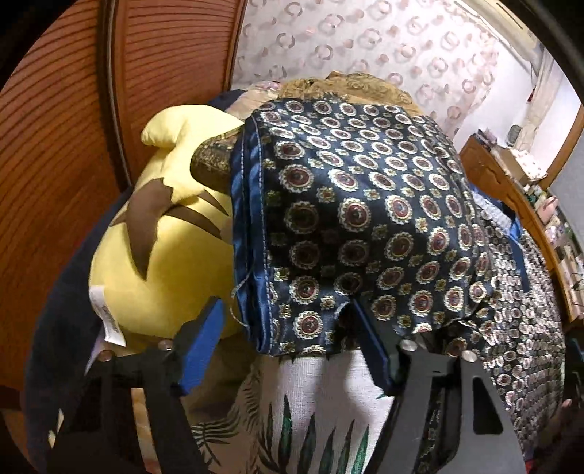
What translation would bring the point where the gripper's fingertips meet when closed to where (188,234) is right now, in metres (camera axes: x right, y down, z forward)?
(-0.088, -0.044, 0.058)

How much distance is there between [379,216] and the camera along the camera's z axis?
0.090 meters

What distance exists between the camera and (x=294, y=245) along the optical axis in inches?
3.77

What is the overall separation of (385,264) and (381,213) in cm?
2.4

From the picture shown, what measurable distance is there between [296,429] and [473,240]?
0.439 feet

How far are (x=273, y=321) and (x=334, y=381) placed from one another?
0.127 ft

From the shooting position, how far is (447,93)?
1.245 metres

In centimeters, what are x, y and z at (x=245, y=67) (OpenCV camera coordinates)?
(-35.8, -154.3, 148.9)

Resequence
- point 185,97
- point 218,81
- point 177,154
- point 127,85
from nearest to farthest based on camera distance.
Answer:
point 177,154, point 127,85, point 185,97, point 218,81

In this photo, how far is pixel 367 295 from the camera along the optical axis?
0.102m

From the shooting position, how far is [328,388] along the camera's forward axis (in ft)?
0.267

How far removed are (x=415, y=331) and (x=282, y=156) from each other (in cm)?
10.8

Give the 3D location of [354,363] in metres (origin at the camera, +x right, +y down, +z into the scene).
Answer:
(0.031, 0.054, 0.090)

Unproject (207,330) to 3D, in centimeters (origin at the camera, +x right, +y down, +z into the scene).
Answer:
(-3.4, 3.7, 8.8)

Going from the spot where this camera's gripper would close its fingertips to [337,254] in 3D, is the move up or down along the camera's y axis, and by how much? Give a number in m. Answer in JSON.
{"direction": "up", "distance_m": 0.030}

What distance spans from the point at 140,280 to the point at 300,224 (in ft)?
0.519

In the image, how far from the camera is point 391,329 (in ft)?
0.251

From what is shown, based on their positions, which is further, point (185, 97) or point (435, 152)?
point (185, 97)

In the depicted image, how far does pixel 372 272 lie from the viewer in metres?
0.099

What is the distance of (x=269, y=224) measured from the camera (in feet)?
0.309

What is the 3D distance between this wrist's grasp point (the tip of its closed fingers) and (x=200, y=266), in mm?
95

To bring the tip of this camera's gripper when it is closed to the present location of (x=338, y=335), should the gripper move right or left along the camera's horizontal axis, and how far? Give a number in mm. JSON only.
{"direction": "right", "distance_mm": 24}

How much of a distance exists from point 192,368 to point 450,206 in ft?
0.476

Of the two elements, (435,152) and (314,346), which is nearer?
(314,346)

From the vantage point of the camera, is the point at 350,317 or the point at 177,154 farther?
the point at 177,154

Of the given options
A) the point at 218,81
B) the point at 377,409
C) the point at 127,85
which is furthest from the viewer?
the point at 218,81

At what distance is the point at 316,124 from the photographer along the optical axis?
11.5 cm
